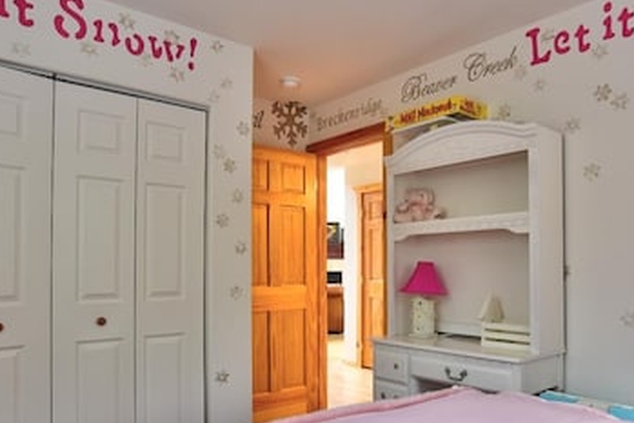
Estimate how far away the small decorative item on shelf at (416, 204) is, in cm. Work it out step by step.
Edge pixels: (393, 216), (445, 211)
Physical span ≈ 31.4 cm
Apparent span = √((445 - 393)² + (216 - 211)²) = 52 px
Focal length ≈ 530 px
Depth = focal length · physical span / apparent span = 530 · 31.4 / 52 = 320.0 cm
